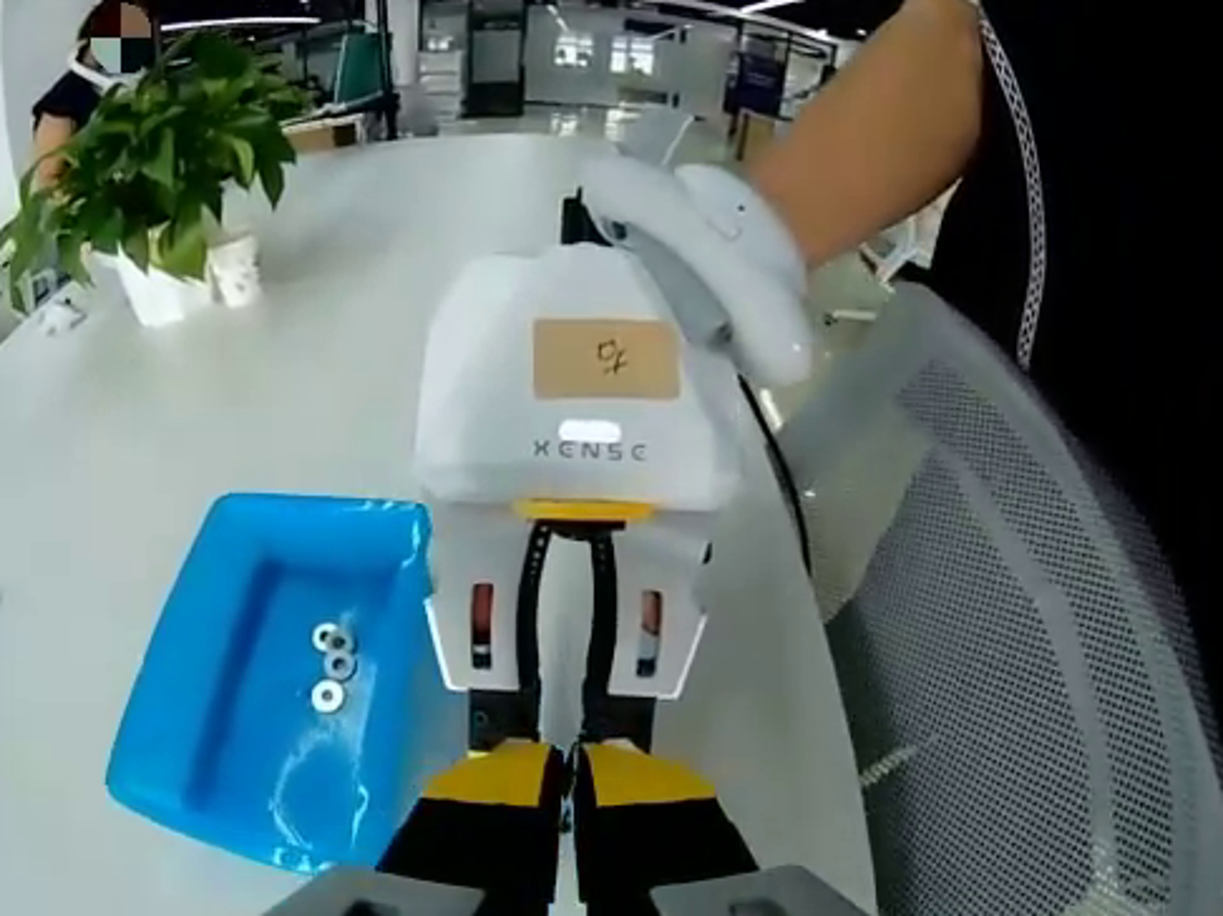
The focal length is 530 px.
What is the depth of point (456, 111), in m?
4.609
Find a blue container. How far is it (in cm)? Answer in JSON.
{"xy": [227, 756], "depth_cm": 19.4}
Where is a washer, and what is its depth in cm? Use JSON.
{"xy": [328, 693], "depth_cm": 22.3}
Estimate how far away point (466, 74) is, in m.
4.353
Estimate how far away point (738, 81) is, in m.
4.062
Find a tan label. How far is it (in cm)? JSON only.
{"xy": [585, 358], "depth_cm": 9.1}
